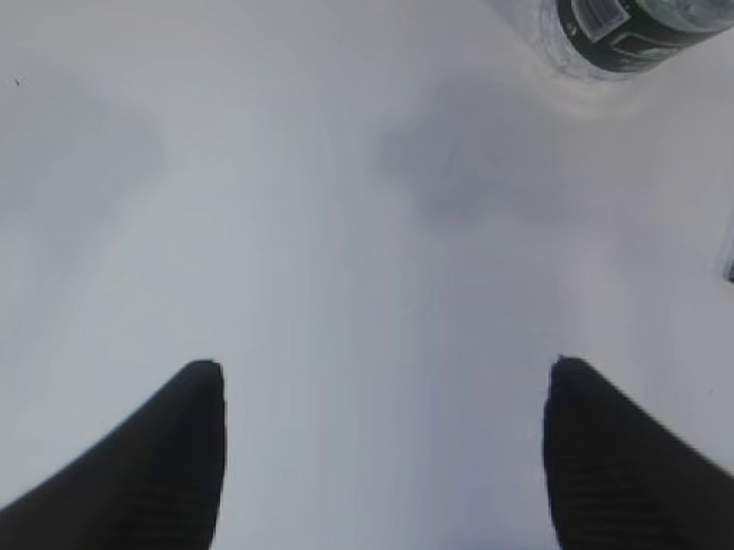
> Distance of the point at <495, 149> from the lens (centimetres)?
around 31.3 centimetres
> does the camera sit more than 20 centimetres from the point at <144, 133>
yes
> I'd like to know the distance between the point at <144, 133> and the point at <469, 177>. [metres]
around 0.141 metres
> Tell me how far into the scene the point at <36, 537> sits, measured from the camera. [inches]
around 2.9 inches
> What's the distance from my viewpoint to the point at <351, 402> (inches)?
around 12.1 inches
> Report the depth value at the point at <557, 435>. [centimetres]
around 11.3 centimetres
